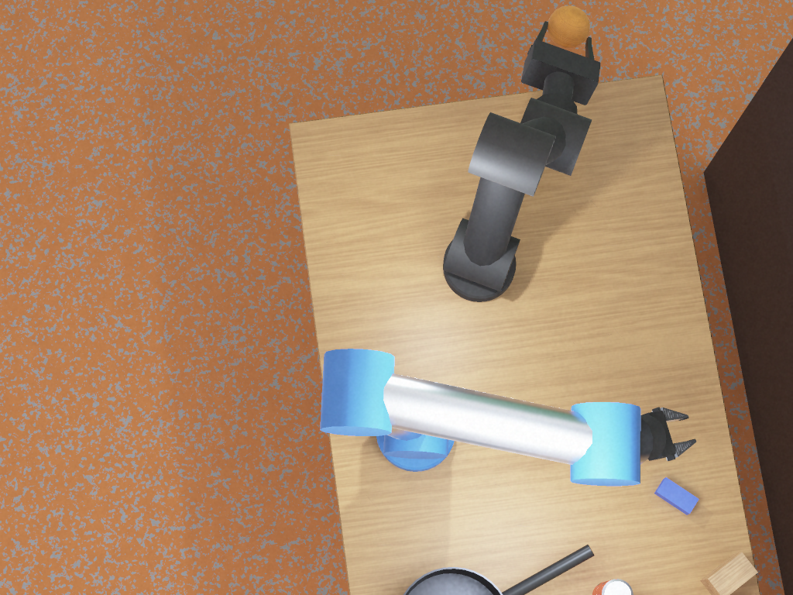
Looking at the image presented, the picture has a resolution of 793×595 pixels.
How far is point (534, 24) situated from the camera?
144.89 inches

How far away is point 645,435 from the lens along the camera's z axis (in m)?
2.361

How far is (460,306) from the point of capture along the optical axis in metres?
2.756

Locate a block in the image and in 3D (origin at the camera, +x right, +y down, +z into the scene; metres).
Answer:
(729, 575), at (0.573, 0.478, 2.582)

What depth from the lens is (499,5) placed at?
3691 millimetres

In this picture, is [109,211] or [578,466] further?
[109,211]

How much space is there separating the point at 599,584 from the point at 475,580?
21.7 cm

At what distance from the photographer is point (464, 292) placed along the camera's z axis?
8.943 feet

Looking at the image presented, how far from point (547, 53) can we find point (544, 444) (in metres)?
0.738

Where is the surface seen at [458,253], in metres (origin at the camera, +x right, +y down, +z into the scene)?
(0.108, -0.077, 2.638)

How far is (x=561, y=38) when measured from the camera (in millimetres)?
2718

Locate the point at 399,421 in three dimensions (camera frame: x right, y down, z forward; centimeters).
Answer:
(0.4, 18.8, 227.7)

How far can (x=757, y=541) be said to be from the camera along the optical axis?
3.401 meters

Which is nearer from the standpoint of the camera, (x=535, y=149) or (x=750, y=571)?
(x=535, y=149)

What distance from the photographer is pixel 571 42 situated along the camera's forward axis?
272.2 cm

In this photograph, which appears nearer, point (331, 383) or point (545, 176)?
point (331, 383)

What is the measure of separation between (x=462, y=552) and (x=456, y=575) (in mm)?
41

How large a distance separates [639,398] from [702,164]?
1057 mm
